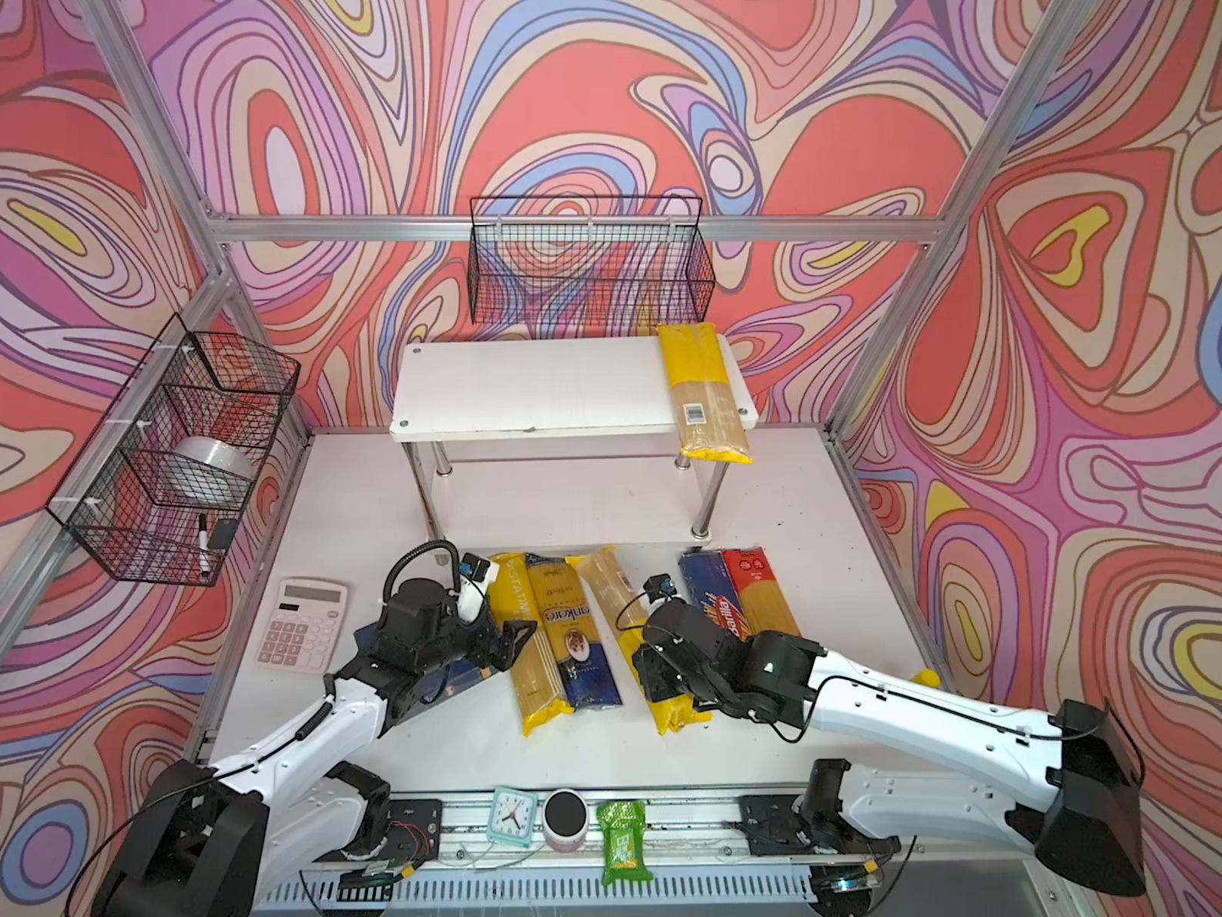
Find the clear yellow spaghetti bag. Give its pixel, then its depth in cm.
(709, 419), 72.7 cm
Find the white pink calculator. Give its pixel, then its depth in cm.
(302, 636), 90.4 cm
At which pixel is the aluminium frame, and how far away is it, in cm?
(237, 229), 90.6 cm
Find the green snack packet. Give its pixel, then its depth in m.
(624, 821), 0.744 m
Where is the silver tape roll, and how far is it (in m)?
(209, 449), 0.754 m
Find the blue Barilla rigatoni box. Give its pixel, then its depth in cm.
(466, 670), 82.1 cm
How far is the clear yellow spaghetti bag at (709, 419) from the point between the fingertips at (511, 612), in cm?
40.3
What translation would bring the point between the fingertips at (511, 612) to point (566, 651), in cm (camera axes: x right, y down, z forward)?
8.5, 7.0, 3.6
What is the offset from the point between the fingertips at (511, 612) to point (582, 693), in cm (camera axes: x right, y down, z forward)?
10.7, 12.2, -0.1
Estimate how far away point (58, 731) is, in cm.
63.8
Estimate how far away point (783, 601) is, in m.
0.958
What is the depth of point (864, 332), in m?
1.114
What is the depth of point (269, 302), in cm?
102.8
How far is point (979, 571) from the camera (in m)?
0.867
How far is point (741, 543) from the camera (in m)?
1.051
